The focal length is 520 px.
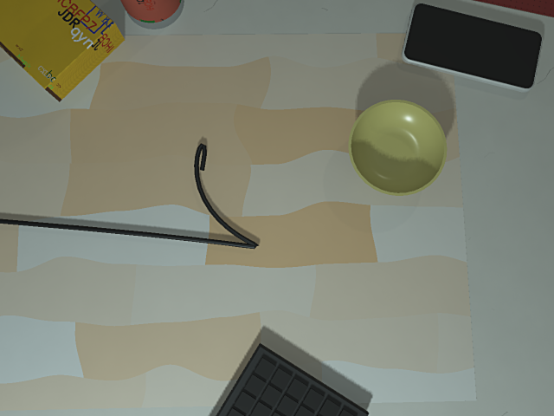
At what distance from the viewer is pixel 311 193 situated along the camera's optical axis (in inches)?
22.47

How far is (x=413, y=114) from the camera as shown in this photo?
568 millimetres

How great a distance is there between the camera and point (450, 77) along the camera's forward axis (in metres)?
0.593

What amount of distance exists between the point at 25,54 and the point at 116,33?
96mm

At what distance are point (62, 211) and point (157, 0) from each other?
0.802 feet

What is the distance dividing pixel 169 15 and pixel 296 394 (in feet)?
1.400

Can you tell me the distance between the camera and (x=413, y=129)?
1.889ft

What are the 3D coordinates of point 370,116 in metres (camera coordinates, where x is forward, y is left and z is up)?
(0.567, -0.102, 0.099)

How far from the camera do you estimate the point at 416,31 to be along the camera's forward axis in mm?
591

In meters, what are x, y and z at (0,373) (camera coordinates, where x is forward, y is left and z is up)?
(0.538, 0.285, -0.171)

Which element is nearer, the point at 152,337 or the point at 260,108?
the point at 152,337

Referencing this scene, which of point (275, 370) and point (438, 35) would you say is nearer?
point (275, 370)

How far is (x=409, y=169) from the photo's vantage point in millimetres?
572

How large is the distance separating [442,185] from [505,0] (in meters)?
0.960

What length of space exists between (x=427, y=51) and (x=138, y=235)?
378 millimetres

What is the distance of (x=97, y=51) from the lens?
1.859 feet

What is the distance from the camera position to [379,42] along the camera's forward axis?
0.598 meters

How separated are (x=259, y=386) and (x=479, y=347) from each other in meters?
0.234

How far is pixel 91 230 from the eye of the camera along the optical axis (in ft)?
1.827

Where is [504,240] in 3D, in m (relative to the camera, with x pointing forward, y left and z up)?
(0.567, -0.246, -0.035)
